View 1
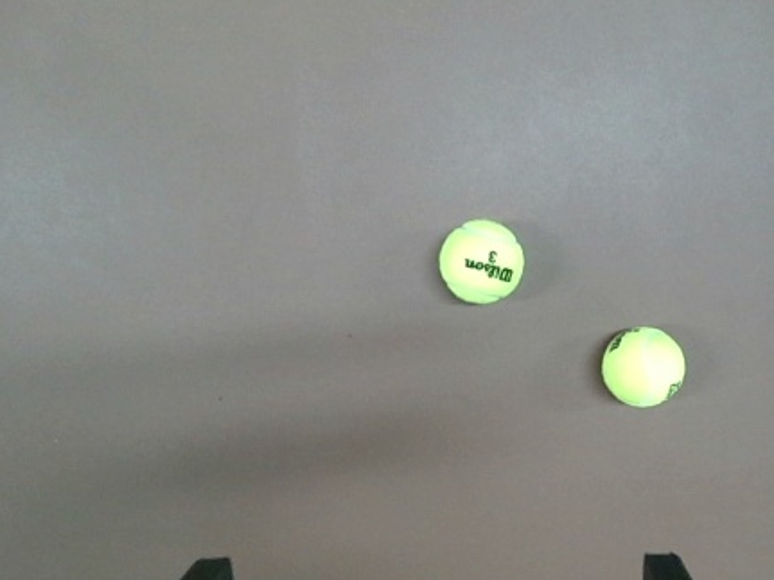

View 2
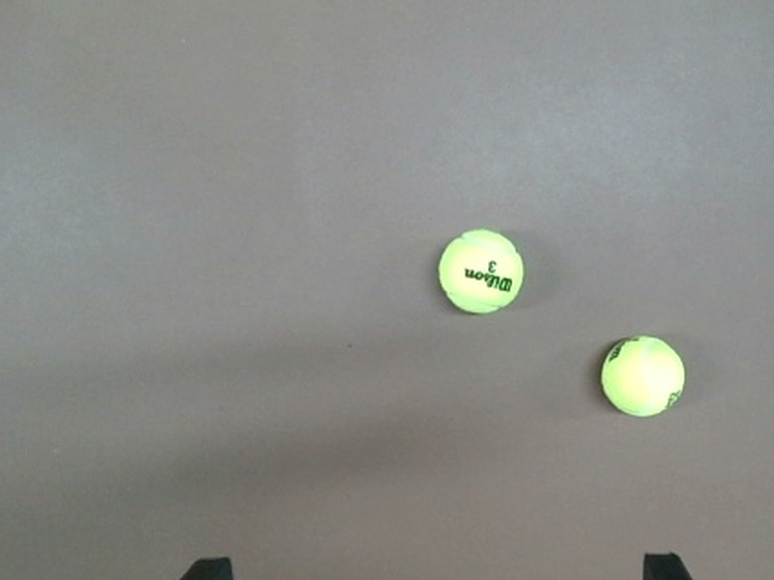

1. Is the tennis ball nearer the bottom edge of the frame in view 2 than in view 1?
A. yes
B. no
A. yes
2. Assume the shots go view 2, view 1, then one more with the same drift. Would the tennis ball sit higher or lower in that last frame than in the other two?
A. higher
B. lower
A. higher
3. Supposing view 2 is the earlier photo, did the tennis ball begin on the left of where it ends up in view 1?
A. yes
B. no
B. no
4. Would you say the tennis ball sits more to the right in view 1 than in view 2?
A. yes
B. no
B. no
